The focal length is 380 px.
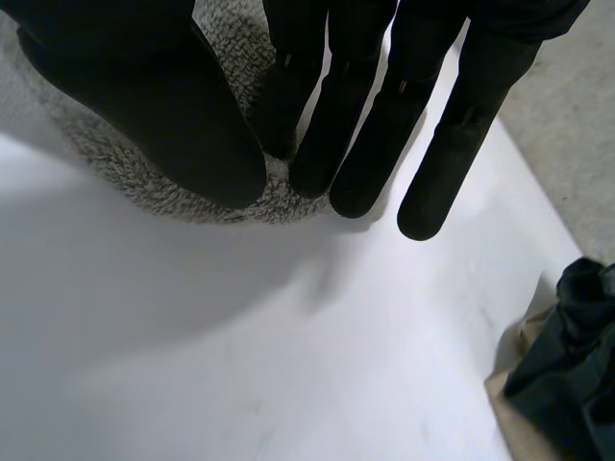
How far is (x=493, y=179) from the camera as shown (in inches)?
16.21

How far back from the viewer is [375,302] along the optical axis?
0.195m

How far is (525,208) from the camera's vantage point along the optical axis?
0.445 meters

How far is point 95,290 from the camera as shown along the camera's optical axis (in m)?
0.116

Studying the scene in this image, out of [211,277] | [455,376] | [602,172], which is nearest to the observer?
[211,277]

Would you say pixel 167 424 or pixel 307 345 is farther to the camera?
pixel 307 345

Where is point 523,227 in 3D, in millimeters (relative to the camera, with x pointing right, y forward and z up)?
(237, 407, 0)

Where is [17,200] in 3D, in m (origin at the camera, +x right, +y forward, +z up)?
(-0.086, 0.113, 0.008)

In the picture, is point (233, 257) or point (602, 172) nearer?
point (233, 257)

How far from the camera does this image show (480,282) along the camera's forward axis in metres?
0.280

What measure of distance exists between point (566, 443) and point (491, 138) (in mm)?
386

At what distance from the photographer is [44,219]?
0.379ft

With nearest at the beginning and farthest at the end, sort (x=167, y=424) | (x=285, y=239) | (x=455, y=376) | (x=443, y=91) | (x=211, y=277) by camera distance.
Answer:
(x=167, y=424)
(x=211, y=277)
(x=285, y=239)
(x=455, y=376)
(x=443, y=91)

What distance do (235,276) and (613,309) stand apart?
244 millimetres

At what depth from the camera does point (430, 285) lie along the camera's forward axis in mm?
234

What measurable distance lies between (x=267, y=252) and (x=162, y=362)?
2.47 inches

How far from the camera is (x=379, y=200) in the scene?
241 millimetres

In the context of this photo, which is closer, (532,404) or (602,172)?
(532,404)

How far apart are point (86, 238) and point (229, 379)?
6.6 cm

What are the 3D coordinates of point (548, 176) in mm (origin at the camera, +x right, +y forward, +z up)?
(358, 551, 75)

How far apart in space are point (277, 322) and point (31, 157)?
10.3 centimetres

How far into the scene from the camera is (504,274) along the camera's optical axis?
31.5 cm
